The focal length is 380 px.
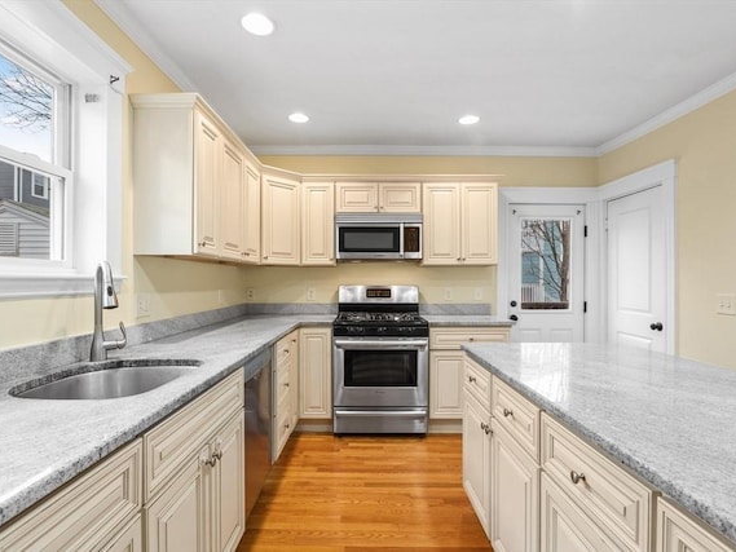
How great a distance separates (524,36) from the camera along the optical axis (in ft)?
6.78

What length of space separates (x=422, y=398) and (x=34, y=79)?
300cm

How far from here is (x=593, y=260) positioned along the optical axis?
3.73 metres

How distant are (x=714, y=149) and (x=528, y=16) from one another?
5.73 ft

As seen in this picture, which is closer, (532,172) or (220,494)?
(220,494)

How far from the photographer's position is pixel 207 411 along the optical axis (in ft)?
4.51

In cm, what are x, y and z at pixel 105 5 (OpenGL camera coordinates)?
(-121, 124, -176)

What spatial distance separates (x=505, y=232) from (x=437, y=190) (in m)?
0.85

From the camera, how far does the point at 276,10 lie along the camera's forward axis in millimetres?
1856

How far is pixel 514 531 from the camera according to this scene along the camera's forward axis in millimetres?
1431

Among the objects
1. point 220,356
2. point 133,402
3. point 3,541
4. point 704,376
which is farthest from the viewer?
point 220,356

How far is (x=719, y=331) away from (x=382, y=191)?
8.71 feet

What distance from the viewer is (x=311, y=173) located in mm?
3698

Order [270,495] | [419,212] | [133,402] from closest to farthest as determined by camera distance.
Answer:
[133,402] < [270,495] < [419,212]

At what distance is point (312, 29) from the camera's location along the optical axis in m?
1.99

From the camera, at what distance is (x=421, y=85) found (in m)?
2.58

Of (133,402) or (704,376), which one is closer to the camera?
(133,402)

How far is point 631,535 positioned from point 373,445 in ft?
7.66

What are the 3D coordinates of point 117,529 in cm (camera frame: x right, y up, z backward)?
(-57, -58, -88)

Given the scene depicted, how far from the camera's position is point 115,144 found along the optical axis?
1846 millimetres

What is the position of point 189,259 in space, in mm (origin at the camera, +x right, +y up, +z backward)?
(-1176, 111, -2520)

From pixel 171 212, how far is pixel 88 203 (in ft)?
1.19

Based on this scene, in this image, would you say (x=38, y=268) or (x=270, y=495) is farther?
(x=270, y=495)
